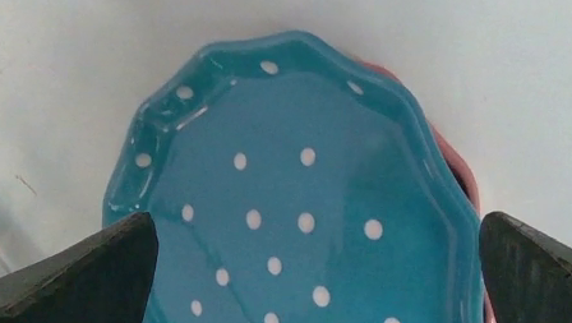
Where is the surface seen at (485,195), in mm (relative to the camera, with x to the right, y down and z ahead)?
(72, 12, 195)

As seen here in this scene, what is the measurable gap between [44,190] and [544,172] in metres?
0.298

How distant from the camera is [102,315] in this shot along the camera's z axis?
4.59 inches

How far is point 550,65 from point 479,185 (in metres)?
0.048

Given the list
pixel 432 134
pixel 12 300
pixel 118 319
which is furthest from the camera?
pixel 432 134

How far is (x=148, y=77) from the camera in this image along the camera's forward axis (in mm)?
306

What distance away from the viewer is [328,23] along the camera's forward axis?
0.237 meters

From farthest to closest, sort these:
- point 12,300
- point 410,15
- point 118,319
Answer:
point 410,15 → point 118,319 → point 12,300

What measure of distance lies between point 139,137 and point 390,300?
137mm

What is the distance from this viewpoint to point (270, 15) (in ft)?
0.846

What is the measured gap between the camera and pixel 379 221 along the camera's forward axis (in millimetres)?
205

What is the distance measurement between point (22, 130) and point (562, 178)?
1.074 feet

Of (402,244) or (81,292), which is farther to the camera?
(402,244)

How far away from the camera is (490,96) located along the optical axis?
7.69 inches

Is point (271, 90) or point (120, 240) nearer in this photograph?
point (120, 240)

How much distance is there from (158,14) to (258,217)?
13.3 cm

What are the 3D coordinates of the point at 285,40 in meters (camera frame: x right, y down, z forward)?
(0.000, -0.049, 0.221)

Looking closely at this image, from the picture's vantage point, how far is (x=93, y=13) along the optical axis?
1.082ft

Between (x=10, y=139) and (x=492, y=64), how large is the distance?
31.6cm

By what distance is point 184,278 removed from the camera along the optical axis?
0.257m

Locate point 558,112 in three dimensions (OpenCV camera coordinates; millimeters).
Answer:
(93, -17, 182)

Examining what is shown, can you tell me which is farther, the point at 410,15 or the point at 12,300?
the point at 410,15

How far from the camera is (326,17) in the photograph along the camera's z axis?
0.238 metres
